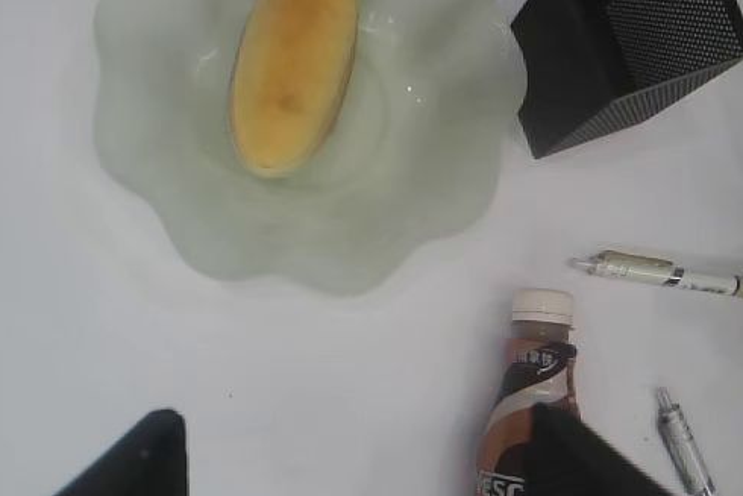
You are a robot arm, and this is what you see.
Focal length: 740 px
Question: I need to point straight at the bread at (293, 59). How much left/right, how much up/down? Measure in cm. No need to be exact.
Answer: The move is 3 centimeters to the left and 4 centimeters up.

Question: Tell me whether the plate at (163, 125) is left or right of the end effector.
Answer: Looks like left.

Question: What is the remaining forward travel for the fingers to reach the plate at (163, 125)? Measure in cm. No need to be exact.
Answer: About 29 centimeters, forward only.

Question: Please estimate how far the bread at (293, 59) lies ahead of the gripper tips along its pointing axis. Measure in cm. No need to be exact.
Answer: 27 centimeters more.

